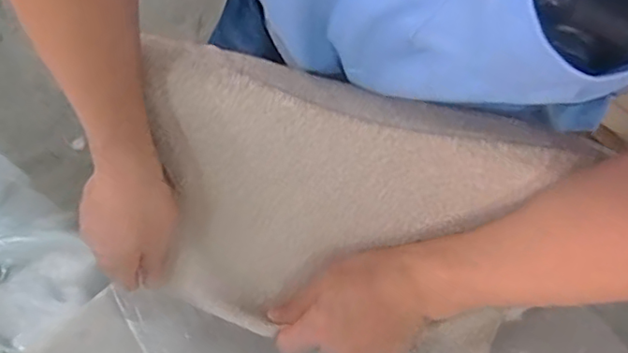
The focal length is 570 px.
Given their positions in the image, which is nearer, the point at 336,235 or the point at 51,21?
the point at 51,21

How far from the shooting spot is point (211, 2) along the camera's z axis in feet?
4.878

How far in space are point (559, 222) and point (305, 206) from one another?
19.1cm

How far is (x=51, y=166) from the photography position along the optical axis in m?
1.343

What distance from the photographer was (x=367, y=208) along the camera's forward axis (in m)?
0.450

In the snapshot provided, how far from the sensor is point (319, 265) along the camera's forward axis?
498 mm

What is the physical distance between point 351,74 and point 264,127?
7.3 cm

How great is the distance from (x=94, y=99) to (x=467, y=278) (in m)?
0.284

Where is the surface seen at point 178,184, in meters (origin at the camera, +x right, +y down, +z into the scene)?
(-0.117, 0.007, 0.490)

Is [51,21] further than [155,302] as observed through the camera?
No

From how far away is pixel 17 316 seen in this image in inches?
29.01

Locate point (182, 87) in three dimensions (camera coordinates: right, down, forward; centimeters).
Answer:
(-9.6, -6.5, 41.9)

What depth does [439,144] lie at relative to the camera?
1.276 feet

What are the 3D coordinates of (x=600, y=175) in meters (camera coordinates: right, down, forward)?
(0.181, -0.001, 0.365)

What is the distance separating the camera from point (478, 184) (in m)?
0.409

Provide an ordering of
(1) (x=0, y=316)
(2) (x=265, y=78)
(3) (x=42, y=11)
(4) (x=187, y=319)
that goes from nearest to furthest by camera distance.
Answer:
(3) (x=42, y=11)
(2) (x=265, y=78)
(4) (x=187, y=319)
(1) (x=0, y=316)

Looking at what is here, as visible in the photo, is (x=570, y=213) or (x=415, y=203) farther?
(x=415, y=203)

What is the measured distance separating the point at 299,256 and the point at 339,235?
0.043 meters

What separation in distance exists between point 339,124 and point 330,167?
0.141ft

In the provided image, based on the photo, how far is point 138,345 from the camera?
540mm

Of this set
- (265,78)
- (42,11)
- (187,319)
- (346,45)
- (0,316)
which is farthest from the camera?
(0,316)

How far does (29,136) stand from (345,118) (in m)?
1.205

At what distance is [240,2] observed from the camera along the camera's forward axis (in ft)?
2.020
